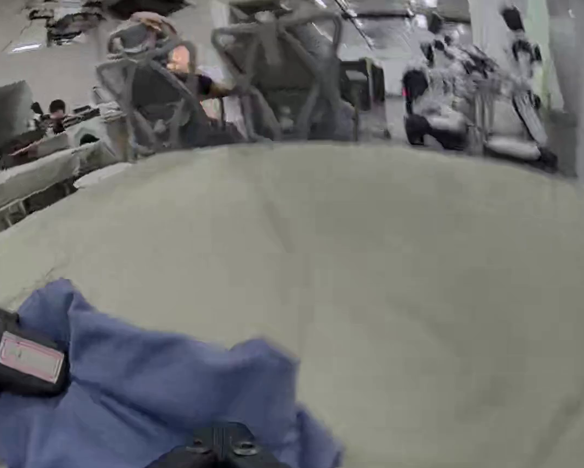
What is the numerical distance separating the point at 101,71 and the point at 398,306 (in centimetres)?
166.0

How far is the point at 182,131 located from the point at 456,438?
1.631 m

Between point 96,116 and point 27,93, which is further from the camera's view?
point 27,93

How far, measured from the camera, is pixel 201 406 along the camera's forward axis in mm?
121

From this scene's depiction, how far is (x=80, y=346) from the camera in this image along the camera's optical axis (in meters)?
0.138

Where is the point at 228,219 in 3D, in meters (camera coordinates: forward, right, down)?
(0.487, -0.100, -0.025)

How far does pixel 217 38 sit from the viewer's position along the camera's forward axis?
107.8 cm

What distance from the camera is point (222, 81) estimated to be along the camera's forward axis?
1.343m

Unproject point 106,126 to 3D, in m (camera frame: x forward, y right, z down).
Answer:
(2.178, -1.472, -0.959)

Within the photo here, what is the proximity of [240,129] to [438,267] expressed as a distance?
1.468 meters

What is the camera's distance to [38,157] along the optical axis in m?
2.424

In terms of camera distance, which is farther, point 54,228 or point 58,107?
point 58,107

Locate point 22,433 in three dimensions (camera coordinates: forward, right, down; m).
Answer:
(0.102, -0.152, 0.111)

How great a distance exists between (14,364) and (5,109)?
25.500 ft

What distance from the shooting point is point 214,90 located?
1510 mm

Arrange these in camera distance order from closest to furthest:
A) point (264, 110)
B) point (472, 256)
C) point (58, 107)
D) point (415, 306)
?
point (415, 306), point (472, 256), point (264, 110), point (58, 107)

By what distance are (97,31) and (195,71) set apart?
7.027m

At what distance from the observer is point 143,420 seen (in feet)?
0.403

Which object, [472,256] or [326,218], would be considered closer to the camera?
[472,256]

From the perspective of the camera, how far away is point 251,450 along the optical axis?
7.5 cm

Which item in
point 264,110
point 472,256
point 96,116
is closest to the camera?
point 472,256

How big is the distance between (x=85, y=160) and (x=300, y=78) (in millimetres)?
1436

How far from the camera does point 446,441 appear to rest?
0.159 metres
